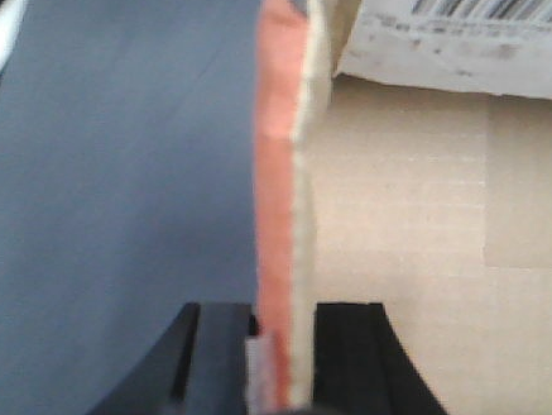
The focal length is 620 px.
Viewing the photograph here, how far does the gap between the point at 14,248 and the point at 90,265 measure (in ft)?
0.209

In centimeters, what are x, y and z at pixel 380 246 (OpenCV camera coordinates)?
(4.2, 1.5, 25.0)

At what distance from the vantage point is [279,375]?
0.277ft

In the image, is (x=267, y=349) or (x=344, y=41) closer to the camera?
(x=267, y=349)

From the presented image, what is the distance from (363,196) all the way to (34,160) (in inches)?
14.65

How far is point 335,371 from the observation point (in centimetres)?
8.8

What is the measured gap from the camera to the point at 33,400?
470 millimetres

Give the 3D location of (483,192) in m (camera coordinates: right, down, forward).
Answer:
(0.084, -0.006, 0.255)

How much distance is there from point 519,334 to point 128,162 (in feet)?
1.189

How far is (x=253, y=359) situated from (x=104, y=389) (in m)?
0.417

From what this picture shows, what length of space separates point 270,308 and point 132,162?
1.510 ft

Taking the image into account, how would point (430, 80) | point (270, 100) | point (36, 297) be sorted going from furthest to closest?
point (36, 297) → point (430, 80) → point (270, 100)

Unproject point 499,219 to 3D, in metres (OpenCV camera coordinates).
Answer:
(0.091, 0.005, 0.256)

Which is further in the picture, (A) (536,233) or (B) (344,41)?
(A) (536,233)

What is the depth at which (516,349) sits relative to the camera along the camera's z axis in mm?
256

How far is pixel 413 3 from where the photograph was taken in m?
0.149

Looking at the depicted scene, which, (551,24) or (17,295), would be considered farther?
(17,295)

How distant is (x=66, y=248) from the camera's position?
0.505m

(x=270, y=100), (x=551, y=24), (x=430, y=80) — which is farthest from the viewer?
(x=430, y=80)

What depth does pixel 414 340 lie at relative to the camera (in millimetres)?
251

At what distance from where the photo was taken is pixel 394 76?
205 mm

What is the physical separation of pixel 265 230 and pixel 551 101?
0.204 m

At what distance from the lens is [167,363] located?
9.0 centimetres
